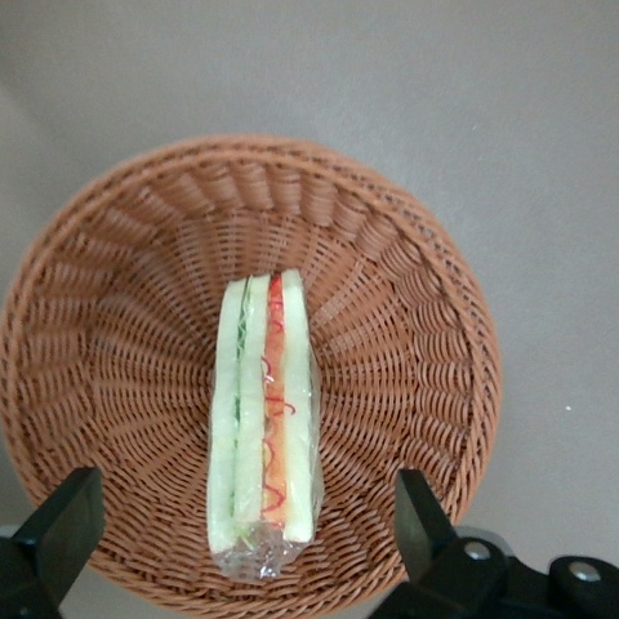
Sideways adjustment for the basket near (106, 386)? A rough figure will do.

4 in to the left

Give the distance from the end effector fingertips to the sandwich. A rough figure will do.

3 in

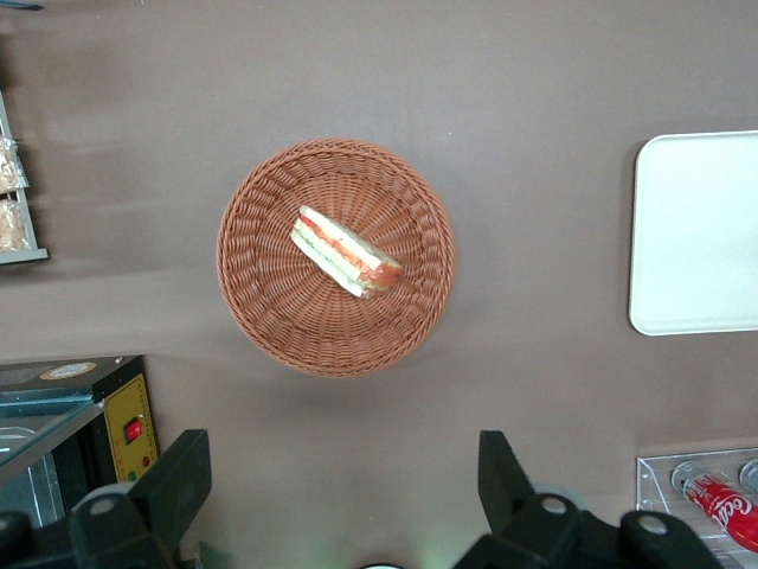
Sideways adjustment for the sandwich? A rough figure will do.

1 in to the left

